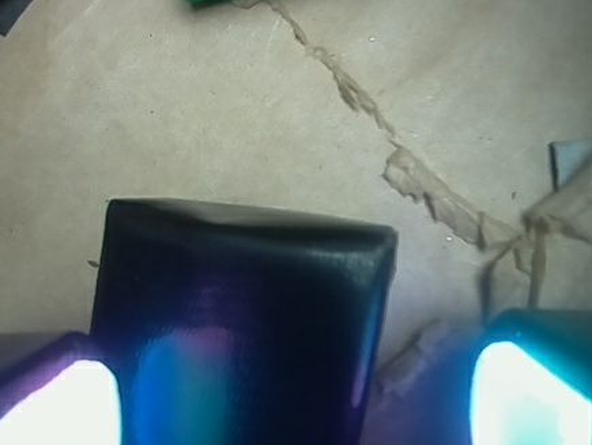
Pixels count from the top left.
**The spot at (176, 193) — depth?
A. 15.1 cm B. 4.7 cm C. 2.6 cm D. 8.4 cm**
D

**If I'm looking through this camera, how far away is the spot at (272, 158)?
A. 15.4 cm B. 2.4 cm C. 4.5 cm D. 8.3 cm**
D

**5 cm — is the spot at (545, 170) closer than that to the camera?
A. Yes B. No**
B

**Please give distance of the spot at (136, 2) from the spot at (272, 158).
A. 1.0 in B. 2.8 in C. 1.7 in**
C

